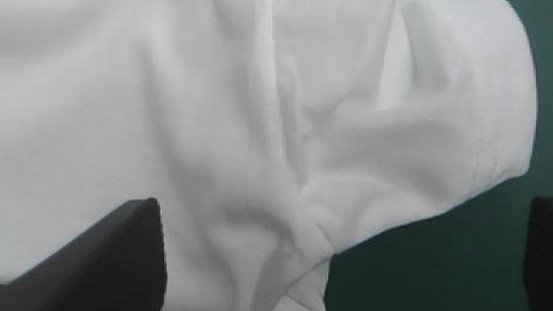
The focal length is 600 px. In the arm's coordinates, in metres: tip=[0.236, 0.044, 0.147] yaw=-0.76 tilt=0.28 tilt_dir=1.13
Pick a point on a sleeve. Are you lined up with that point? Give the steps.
Sleeve: at (472, 94)
Spot straight below the gripper: (352, 187)
Gap right in the image ≈ 0.031 m
Gap up in the image ≈ 0.027 m
Image right, in the arm's axes = (cos(yaw), sin(yaw)) = (cos(-0.76), sin(-0.76)) = (0.725, -0.689)
Image up, in the arm's axes = (-sin(yaw), cos(yaw)) = (0.689, 0.725)
Move = gap right × image right + gap up × image up = 0.031 × (0.725, -0.689) + 0.027 × (0.689, 0.725) = (0.041, -0.002) m
Goal = tip + move = (0.236, 0.044) + (0.041, -0.002) = (0.277, 0.042) m
Distance to move = √(0.041² + (-0.002)²) = 0.041 m
Lined up (within 0.02 m)? 0.041 ≥ 0.02, so no
